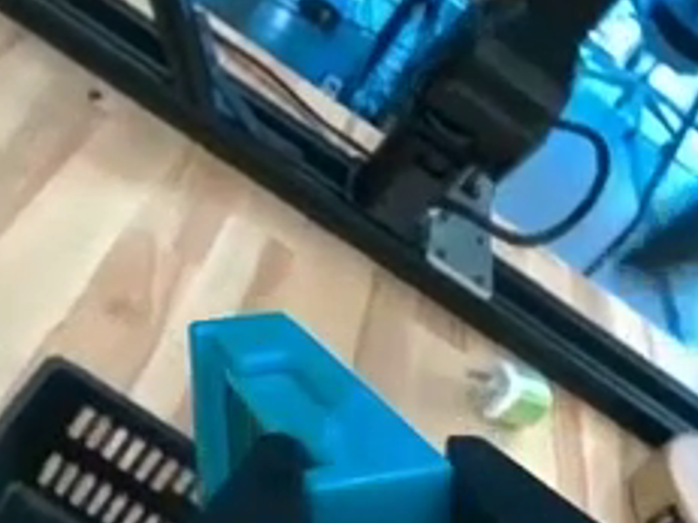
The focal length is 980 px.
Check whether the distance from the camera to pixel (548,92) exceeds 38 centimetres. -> Yes
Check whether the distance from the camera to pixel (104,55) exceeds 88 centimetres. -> No
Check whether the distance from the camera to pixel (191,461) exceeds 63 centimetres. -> No
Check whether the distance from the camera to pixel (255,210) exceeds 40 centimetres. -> Yes
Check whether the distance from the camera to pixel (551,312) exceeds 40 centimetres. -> Yes
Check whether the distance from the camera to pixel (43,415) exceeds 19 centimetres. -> Yes
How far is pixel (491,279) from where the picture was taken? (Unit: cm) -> About 65.5 centimetres
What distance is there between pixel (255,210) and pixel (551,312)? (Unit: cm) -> About 22.4 centimetres
